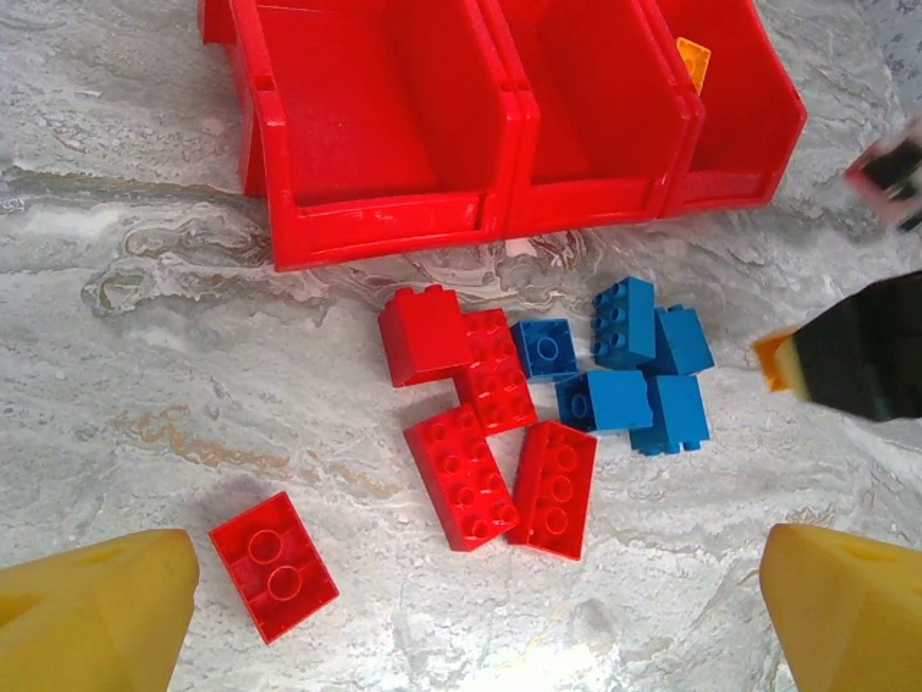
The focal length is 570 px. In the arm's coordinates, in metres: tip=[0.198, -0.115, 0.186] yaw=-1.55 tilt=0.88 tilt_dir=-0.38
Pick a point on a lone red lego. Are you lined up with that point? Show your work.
Lone red lego: pixel (274, 565)
Where the gripper would land, going straight down: (313, 553)
Error right in the image ≈ -0.015 m
Error up in the image ≈ -0.005 m
Image right, in the arm's axes = (cos(yaw), sin(yaw)) = (cos(-1.55), sin(-1.55)) = (0.021, -1.000)
Image up, in the arm's axes = (-sin(yaw), cos(yaw)) = (1.000, 0.021)
Move = error right × image right + error up × image up = -0.015 × (0.021, -1.000) + (-0.005) × (1.000, 0.021) = (-0.005, 0.015) m
Target = tip + move = (0.198, -0.115) + (-0.005, 0.015) = (0.193, -0.100) m
Distance to move = √((-0.005)² + 0.015²) = 0.016 m
Lined up (within 0.02 m)? 0.016 < 0.02, so yes
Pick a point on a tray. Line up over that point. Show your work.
Tray: pixel (375, 231)
Where the gripper would land, going straight down: (313, 553)
Error right in the image ≈ 0.013 m
Error up in the image ≈ 0.143 m
Image right, in the arm's axes = (cos(yaw), sin(yaw)) = (cos(-1.55), sin(-1.55)) = (0.021, -1.000)
Image up, in the arm's axes = (-sin(yaw), cos(yaw)) = (1.000, 0.021)
Move = error right × image right + error up × image up = 0.013 × (0.021, -1.000) + 0.143 × (1.000, 0.021) = (0.143, -0.010) m
Target = tip + move = (0.198, -0.115) + (0.143, -0.010) = (0.341, -0.125) m
Distance to move = √(0.143² + (-0.010)²) = 0.143 m
Already lined up (within 0.02 m)? 0.143 ≥ 0.02, so no
